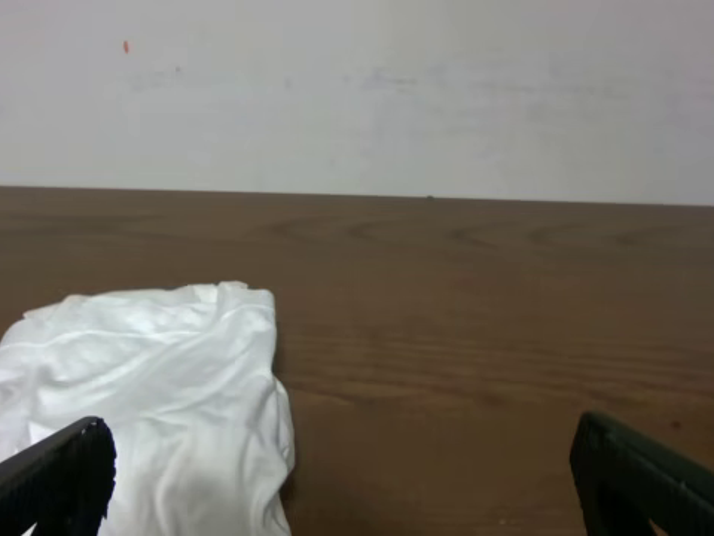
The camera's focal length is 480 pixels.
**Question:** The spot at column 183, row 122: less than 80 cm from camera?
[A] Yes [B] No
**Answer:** [A] Yes

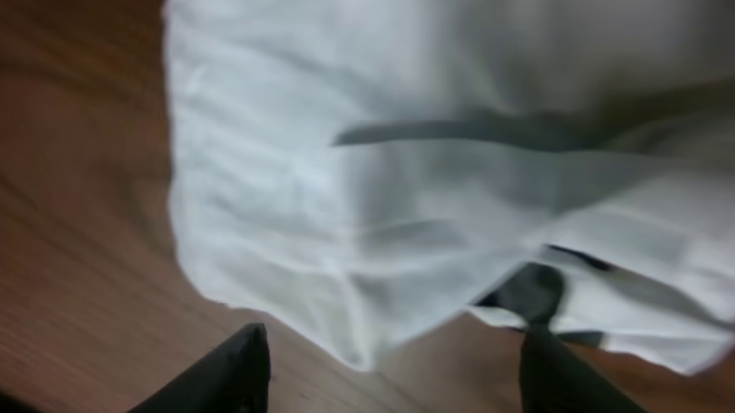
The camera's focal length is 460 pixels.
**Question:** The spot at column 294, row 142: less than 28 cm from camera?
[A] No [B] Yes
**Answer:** [B] Yes

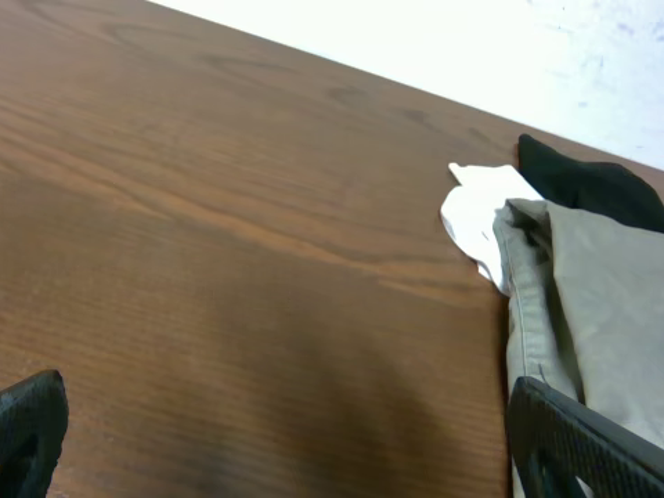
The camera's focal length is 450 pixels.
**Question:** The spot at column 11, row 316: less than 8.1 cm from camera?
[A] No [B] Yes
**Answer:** [A] No

